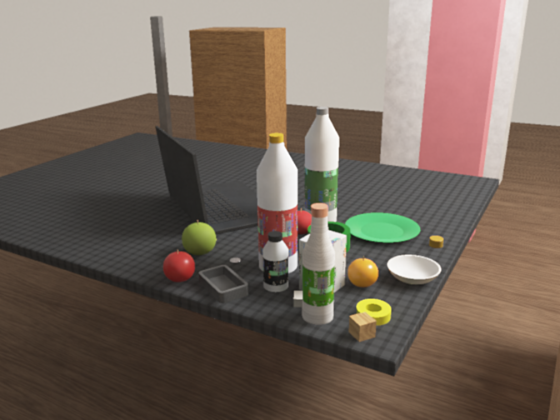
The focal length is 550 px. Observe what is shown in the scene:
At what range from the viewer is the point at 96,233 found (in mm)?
1458

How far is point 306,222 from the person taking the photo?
141.1 centimetres

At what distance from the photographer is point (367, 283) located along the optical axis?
45.79 inches

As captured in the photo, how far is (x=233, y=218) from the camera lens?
151.4 centimetres

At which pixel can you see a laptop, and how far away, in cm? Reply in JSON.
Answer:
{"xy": [220, 198], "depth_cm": 166.2}

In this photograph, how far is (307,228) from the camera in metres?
1.416

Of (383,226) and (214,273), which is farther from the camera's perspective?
(383,226)

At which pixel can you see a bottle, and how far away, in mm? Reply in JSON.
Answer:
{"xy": [318, 270], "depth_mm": 1013}

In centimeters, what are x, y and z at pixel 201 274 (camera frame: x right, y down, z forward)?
(-17.2, 14.1, 119.1)

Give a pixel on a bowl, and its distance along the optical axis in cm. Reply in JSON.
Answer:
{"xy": [413, 269], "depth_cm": 125.0}

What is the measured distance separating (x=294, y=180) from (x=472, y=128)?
5.561 feet

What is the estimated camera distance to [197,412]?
1681mm

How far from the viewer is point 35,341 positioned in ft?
6.623

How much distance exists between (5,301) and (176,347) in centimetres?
86.0

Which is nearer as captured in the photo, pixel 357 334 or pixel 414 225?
pixel 357 334

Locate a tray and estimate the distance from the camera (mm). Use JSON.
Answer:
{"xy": [223, 283], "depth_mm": 1197}

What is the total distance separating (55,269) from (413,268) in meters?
1.893

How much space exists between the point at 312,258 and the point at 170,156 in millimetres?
713

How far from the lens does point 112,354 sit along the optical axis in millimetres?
1946

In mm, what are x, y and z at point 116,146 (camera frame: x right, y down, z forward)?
(-699, -272, 2307)

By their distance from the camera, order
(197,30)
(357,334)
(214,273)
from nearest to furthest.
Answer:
(357,334) < (214,273) < (197,30)
